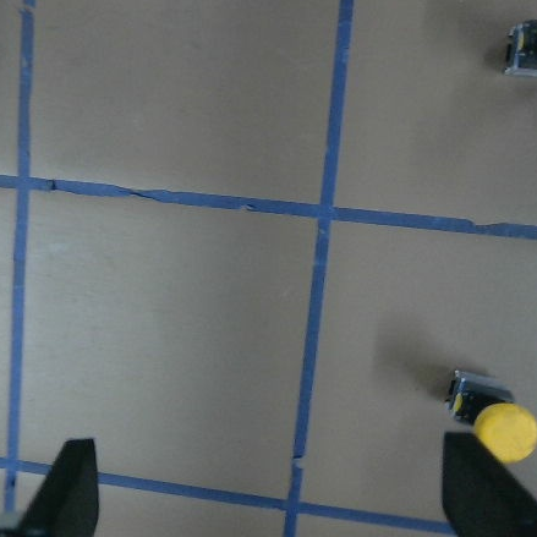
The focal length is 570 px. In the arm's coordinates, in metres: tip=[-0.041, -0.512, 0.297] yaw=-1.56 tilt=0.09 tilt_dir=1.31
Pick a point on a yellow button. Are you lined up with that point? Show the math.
Yellow button: pixel (505, 427)
Going straight down, the gripper lands at: (273, 281)
Gap right in the image ≈ 0.156 m
Gap up in the image ≈ -0.091 m
Image right, in the arm's axes = (cos(yaw), sin(yaw)) = (cos(-1.56), sin(-1.56)) = (0.011, -1.000)
Image up, in the arm's axes = (-sin(yaw), cos(yaw)) = (1.000, 0.011)
Move = gap right × image right + gap up × image up = 0.156 × (0.011, -1.000) + (-0.091) × (1.000, 0.011) = (-0.089, -0.157) m
New position = tip + move = (-0.041, -0.512) + (-0.089, -0.157) = (-0.130, -0.669) m
Distance to move = √((-0.089)² + (-0.157)²) = 0.180 m
Lined up (within 0.02 m)? 0.180 ≥ 0.02, so no
